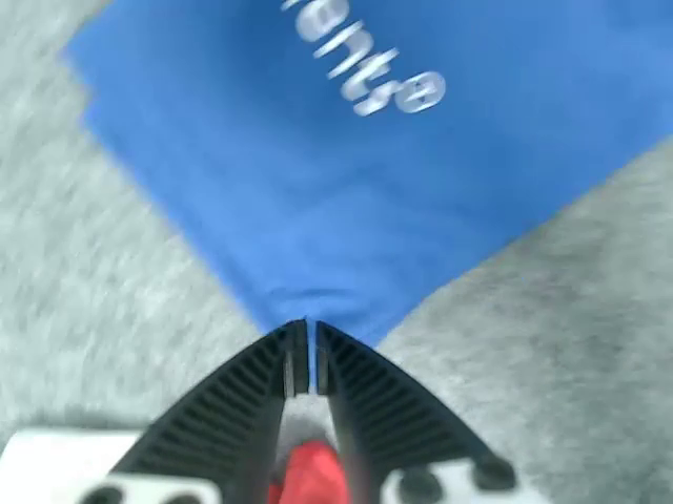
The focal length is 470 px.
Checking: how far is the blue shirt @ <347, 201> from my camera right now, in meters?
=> 0.193 m
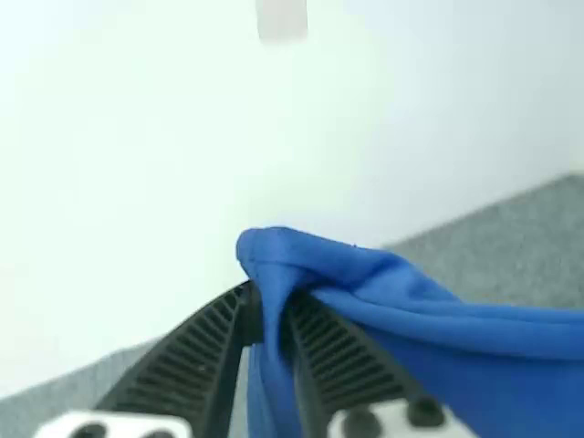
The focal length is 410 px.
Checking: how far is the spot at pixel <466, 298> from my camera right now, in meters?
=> 0.565 m
